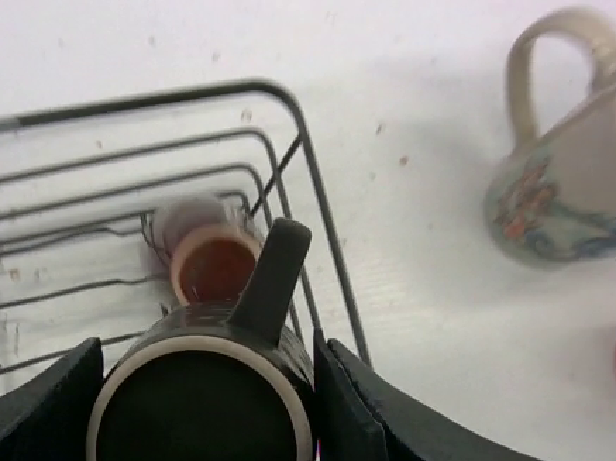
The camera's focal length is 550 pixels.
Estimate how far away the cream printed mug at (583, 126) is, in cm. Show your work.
Real span ≈ 12.5 cm
Opposite edges: (583, 9), (583, 258)
Apparent span = 258 − 9 = 249 px
Distance = focal length × real span ÷ apparent span = 550 × 12.5 ÷ 249 = 27.6 cm
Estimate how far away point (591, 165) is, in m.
0.25
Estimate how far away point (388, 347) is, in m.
0.34
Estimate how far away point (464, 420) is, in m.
0.34
